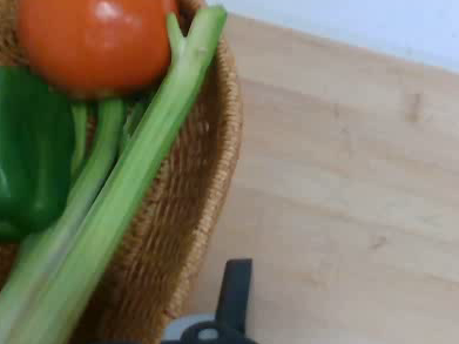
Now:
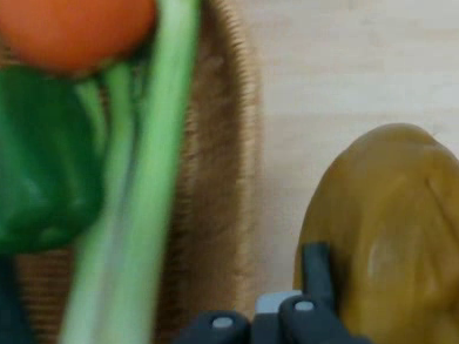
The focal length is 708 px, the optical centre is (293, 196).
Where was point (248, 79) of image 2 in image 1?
[228, 147]
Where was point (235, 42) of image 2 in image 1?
[228, 113]
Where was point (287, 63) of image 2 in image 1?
[265, 145]
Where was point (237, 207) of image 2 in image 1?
[184, 253]
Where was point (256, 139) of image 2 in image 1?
[220, 198]
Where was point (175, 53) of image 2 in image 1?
[172, 103]
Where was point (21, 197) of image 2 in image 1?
out of view
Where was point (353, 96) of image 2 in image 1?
[315, 192]
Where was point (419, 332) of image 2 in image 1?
out of view
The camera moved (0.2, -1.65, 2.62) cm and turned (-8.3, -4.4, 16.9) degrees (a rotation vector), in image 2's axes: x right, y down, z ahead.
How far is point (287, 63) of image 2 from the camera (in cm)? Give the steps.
In image 1: (265, 145)
Lens distortion: small
With the camera's turn undone = (265, 145) rotated by (8.3, 4.4, -16.9) degrees = (290, 44)
Disparity in y = 44 - 63 = -19 px
Pixels from centre = 44 - 196 = -152 px
Depth = (focal length × move down - pixels from centre × move ahead) / disparity = (708 × (-1.65) - (-152) × 2.62) / (-19) = (-1168.2 - (-398.24)) / (-19) = -769.96 / (-19) = 40.5 cm
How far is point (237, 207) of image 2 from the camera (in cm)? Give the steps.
In image 1: (184, 253)
Lens distortion: small
With the camera's turn undone = (184, 253) rotated by (8.3, 4.4, -16.9) degrees = (245, 173)
Disparity in y = 173 - 207 = -34 px
Pixels from centre = 173 - 196 = -23 px
Depth = (focal length × move down - pixels from centre × move ahead) / disparity = (708 × (-1.65) - (-23) × 2.62) / (-34) = (-1168.2 - (-60.26)) / (-34) = -1107.94 / (-34) = 32.6 cm
